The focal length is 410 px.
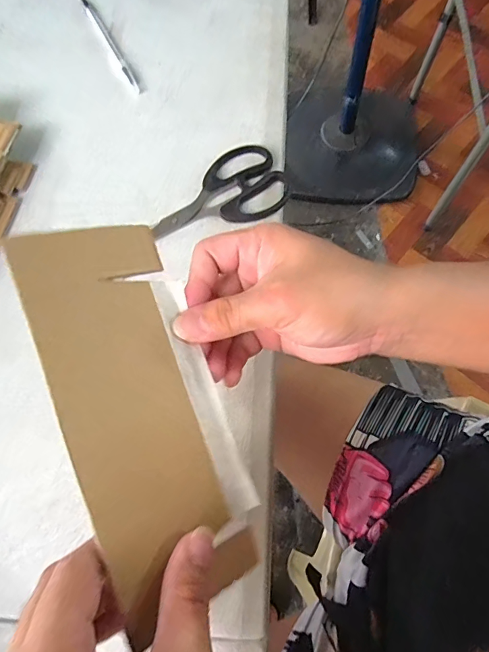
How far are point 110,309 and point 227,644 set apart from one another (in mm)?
213

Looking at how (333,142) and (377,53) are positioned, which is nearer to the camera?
(333,142)

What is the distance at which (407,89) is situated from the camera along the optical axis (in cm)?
141.6

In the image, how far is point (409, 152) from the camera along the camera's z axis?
1359 millimetres

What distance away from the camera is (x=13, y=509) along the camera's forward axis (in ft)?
0.923

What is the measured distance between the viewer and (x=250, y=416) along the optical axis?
0.291 meters

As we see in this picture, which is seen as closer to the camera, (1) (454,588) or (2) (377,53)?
(1) (454,588)

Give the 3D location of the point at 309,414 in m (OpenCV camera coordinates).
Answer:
(0.075, 0.103, 0.477)

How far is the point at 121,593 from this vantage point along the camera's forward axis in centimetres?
17.1

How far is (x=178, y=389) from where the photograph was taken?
21.5cm

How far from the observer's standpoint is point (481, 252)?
119.7 centimetres

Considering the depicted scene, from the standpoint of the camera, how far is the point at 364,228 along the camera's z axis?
1.230 meters

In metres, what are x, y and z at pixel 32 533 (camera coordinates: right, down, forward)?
(-0.143, 0.140, 0.274)

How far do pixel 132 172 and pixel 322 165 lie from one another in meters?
1.070

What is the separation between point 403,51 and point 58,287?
176.5 centimetres

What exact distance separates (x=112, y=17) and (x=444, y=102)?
1319mm

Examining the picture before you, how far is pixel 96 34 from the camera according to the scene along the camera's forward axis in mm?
428

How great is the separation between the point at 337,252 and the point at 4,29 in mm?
465

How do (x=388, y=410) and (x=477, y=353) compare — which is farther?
(x=388, y=410)

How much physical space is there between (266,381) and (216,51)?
0.337 meters

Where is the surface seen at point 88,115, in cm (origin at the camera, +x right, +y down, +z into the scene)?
(-14.8, -19.9, 39.9)

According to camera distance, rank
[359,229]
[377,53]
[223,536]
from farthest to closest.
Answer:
[377,53] → [359,229] → [223,536]

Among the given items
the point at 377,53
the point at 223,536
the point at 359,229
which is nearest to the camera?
the point at 223,536
